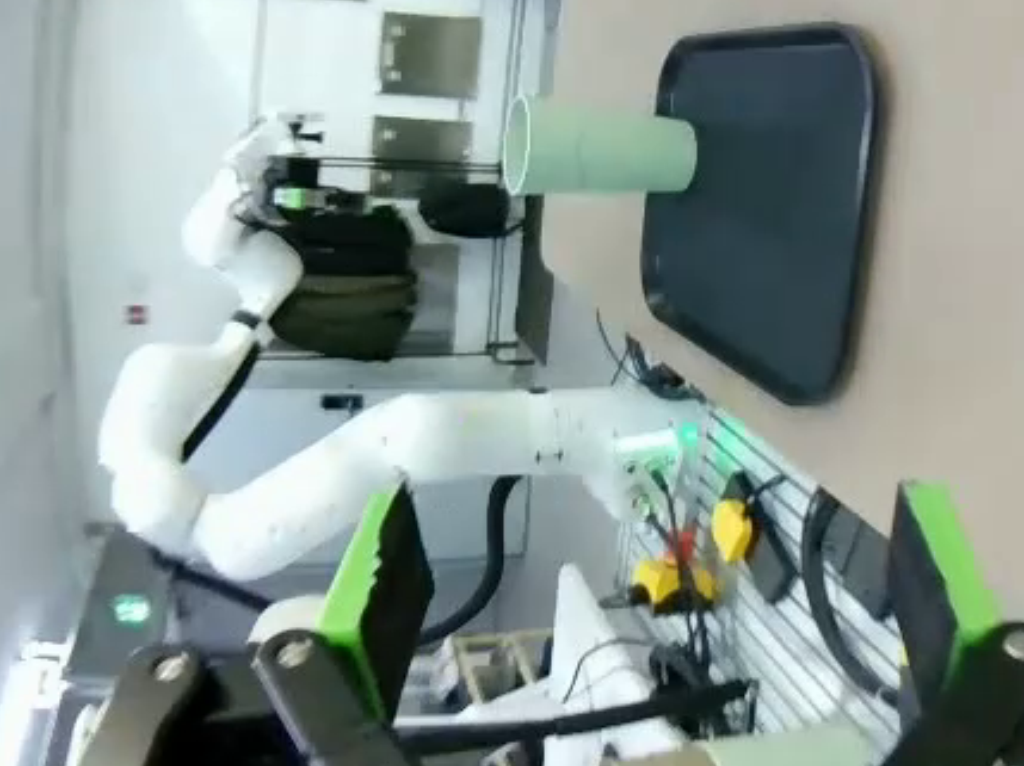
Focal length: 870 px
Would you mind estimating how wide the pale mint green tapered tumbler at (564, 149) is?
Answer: Maybe 6.7 cm.
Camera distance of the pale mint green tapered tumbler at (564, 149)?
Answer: Roughly 70.0 cm from the viewpoint.
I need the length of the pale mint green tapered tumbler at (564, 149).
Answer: Best guess, 16.8 cm.
